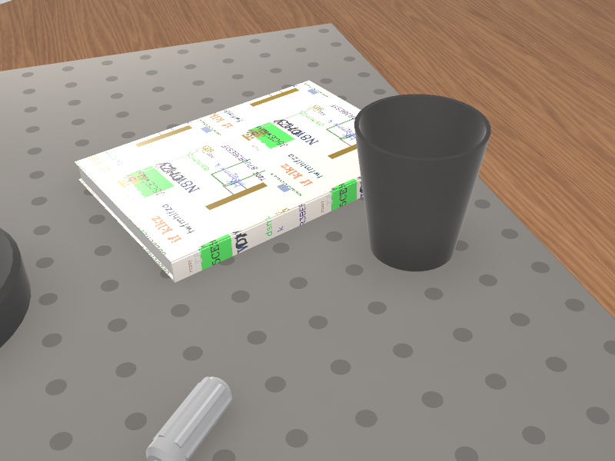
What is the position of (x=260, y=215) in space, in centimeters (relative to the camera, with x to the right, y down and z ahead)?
(-3.3, -1.1, 54.5)

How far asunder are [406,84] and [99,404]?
235.2cm

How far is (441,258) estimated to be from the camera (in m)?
0.52

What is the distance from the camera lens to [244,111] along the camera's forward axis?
672 mm

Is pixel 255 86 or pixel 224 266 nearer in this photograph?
pixel 224 266

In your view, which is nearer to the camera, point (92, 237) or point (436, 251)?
point (436, 251)

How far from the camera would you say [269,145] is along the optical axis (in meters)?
0.62

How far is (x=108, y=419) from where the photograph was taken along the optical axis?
1.386 feet

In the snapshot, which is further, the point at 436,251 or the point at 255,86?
the point at 255,86

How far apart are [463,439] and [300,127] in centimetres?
32.4

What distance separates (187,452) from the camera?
389 millimetres

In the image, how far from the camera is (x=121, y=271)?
52.5 centimetres

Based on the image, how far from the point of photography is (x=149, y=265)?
1.738 ft

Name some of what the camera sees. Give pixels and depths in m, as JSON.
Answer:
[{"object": "book", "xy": [231, 177], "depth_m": 0.585}]

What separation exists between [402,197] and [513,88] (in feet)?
7.51

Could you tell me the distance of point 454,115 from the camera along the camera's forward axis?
514 millimetres

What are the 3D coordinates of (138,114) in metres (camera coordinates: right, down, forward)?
(-0.157, -0.108, 0.707)

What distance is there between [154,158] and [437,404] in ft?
1.02
